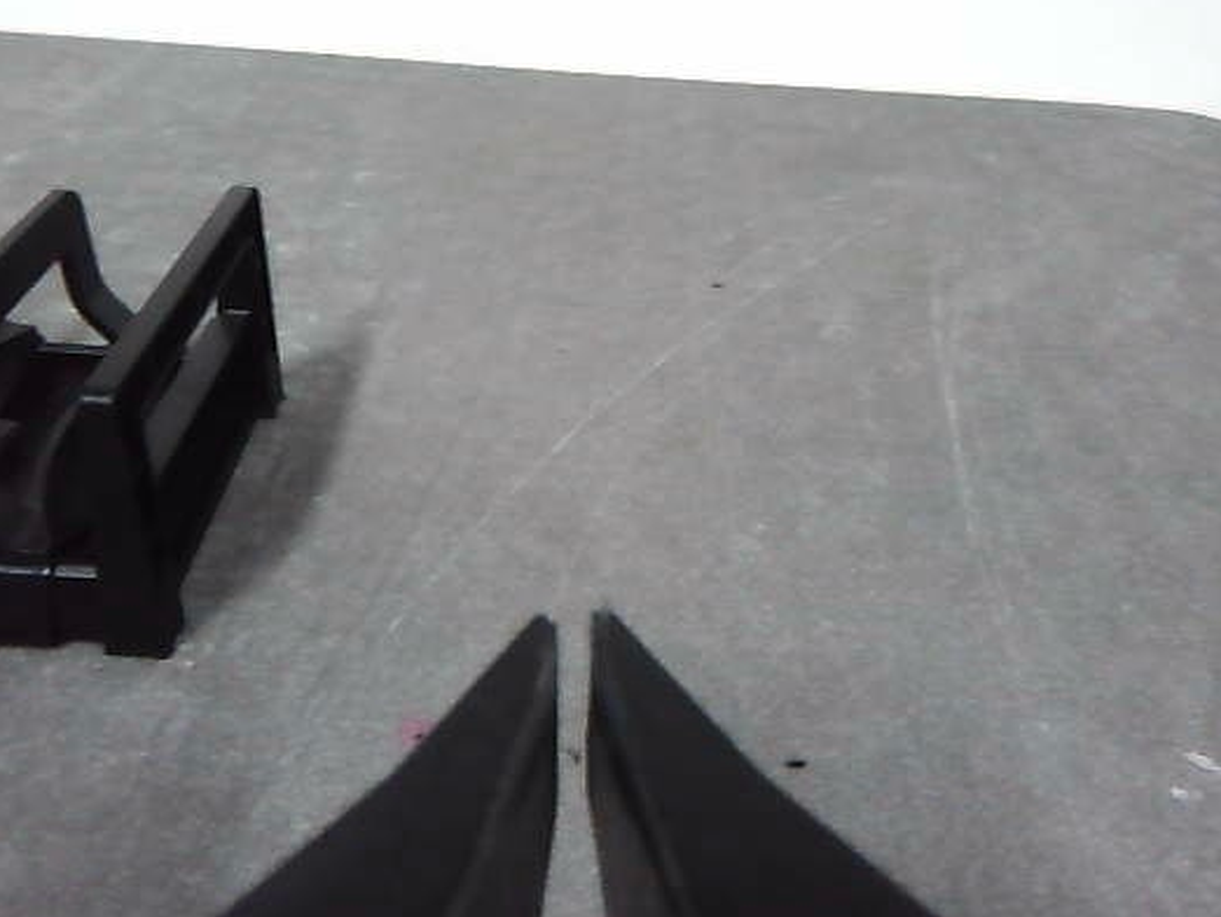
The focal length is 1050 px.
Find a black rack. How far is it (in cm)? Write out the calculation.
Position in the image: (15, 487)
Opposite edges: (35, 644), (44, 200)
Size in the image = √((44 − 35)² + (644 − 200)²) = 444 px
True size ≈ 12.5 cm
Depth = focal length × true size / size in the image = 1050 × 12.5 / 444 = 29.6 cm
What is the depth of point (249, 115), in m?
0.59
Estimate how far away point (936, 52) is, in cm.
69.3
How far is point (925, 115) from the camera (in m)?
0.67
